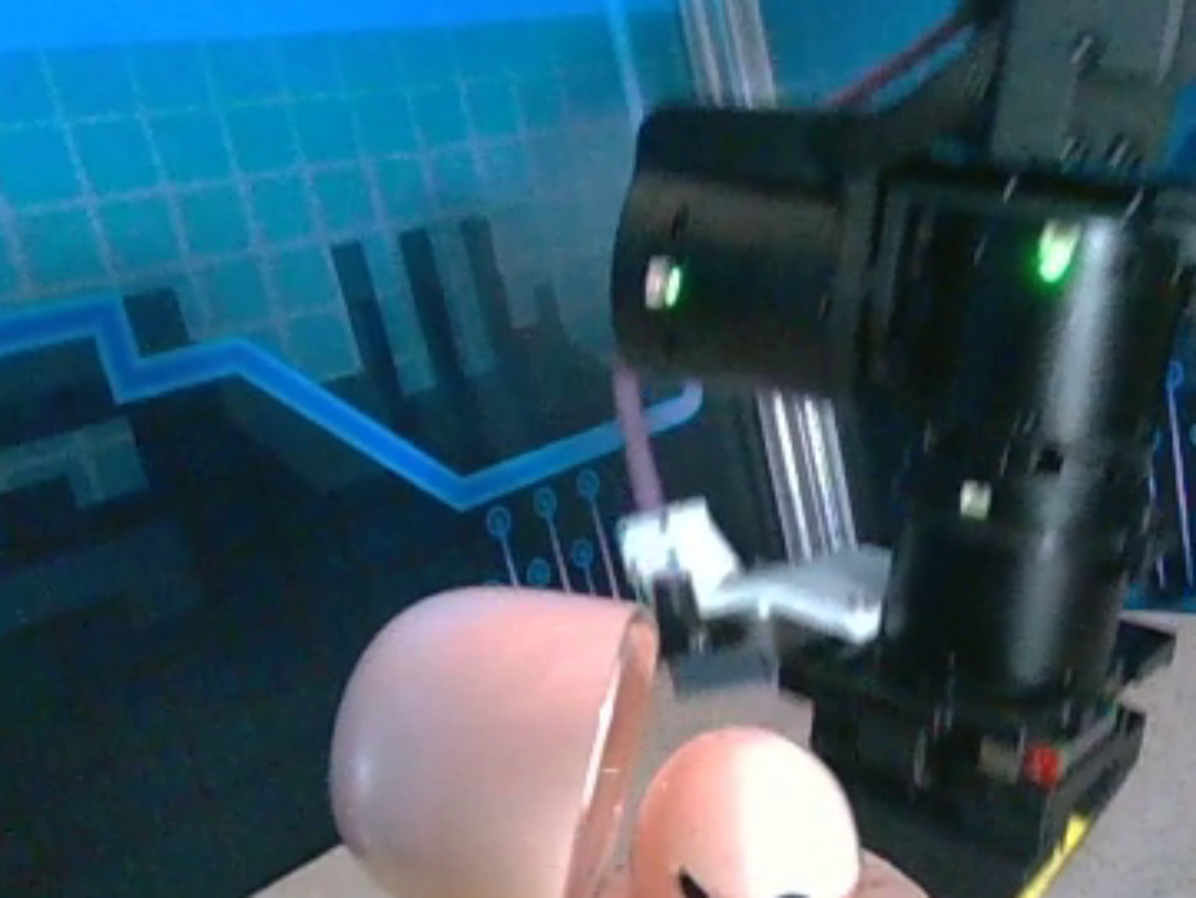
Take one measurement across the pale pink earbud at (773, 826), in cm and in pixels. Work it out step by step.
Physical size: about 1.2 cm
Opposite edges: (637, 826), (853, 826)
Apparent size = 853 - 637 = 216 px
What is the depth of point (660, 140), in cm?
29.4
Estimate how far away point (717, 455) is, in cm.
89.5
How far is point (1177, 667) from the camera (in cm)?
67.2
